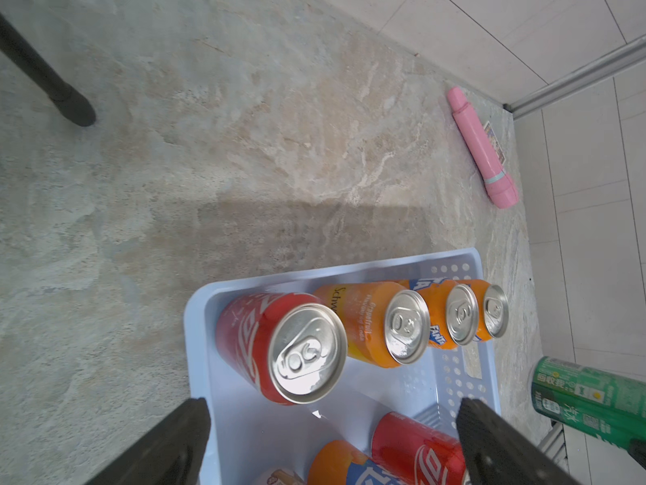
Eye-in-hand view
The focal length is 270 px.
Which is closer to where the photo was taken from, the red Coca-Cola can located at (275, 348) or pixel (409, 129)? the red Coca-Cola can located at (275, 348)
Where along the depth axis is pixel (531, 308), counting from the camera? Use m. 0.587 m
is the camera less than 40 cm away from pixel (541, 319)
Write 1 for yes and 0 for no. 0
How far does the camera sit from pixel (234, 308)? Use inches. 7.5 in
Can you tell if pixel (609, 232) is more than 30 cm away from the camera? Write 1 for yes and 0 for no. 1
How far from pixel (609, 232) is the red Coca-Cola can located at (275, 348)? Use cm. 74.5 cm
